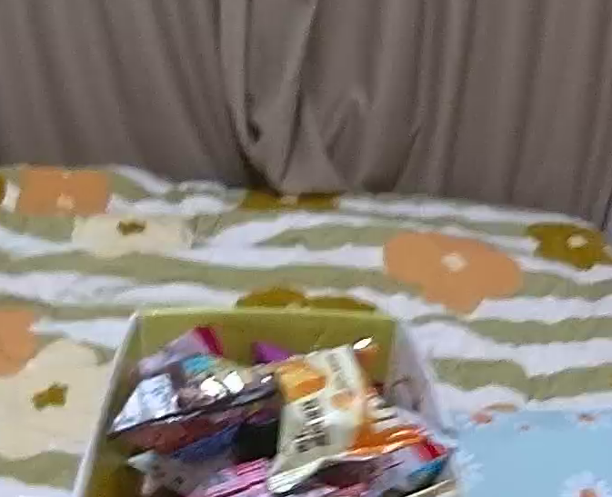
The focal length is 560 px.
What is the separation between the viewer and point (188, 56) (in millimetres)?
1293

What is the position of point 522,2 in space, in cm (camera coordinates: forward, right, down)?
(127.8, 54.7, -65.7)

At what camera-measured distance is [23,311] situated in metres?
1.021

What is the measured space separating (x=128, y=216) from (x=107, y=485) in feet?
3.222

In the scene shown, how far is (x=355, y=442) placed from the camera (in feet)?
1.182

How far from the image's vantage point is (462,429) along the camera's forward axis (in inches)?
22.38

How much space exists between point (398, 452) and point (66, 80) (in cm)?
125.1

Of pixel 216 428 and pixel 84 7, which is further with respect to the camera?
pixel 84 7

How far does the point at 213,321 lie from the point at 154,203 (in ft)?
3.018

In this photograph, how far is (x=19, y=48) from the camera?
3.967 feet

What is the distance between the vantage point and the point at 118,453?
1.354 ft

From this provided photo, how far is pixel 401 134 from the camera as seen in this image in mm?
1462

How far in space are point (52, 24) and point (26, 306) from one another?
0.689m

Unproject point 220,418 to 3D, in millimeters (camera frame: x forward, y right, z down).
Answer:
(382, -61, 120)

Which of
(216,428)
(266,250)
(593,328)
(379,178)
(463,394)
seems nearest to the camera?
(216,428)

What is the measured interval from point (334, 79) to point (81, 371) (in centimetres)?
89.5

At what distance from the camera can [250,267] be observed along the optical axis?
3.760 feet

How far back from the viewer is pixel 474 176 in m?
1.535

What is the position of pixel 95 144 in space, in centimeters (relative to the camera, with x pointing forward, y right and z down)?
(135.6, -53.2, -28.1)

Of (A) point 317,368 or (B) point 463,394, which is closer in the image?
(A) point 317,368

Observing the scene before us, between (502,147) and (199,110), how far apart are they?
0.810 m

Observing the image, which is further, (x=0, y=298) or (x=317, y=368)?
(x=0, y=298)

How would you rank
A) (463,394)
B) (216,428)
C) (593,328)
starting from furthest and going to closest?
(593,328) > (463,394) > (216,428)
